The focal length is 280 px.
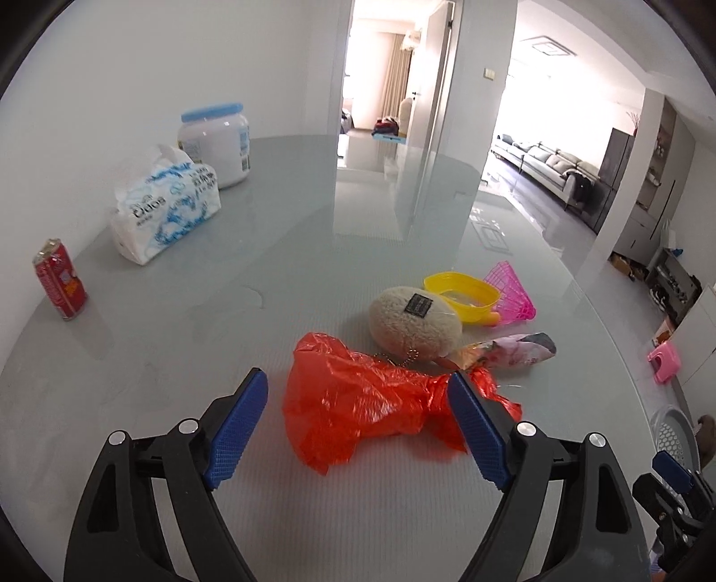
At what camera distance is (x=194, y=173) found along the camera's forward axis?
29.4 centimetres

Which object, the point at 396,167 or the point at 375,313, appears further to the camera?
the point at 396,167

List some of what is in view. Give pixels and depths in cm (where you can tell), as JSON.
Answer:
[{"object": "pink shuttlecock", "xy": [515, 291], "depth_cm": 22.9}, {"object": "crumpled red plastic bag", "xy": [367, 403], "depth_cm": 12.5}, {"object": "pink snack wrapper", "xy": [515, 352], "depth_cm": 19.3}, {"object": "yellow bowl", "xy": [461, 291], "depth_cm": 27.8}, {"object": "grey glass table", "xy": [269, 278]}, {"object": "beige plush pouch", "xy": [414, 323], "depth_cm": 19.0}]

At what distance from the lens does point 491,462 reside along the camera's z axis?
0.214ft

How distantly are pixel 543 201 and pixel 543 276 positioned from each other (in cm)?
412.0

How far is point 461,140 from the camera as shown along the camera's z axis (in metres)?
1.756

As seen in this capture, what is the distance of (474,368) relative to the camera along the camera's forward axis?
17.8 cm

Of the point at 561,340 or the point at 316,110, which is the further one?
the point at 316,110

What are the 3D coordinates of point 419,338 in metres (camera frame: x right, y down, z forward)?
(0.042, 0.027, 0.187)

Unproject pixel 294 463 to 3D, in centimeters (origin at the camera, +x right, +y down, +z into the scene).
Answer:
(-4.0, 10.2, 14.7)

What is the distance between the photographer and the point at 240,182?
462 millimetres

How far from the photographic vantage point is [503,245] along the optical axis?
1.262 ft

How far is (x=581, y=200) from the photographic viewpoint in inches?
117.98

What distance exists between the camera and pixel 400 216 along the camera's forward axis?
402 mm

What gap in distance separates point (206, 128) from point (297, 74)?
1.652 metres

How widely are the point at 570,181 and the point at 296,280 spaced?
4635mm

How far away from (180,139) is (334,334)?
43.6 cm

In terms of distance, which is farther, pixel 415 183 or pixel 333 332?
pixel 415 183
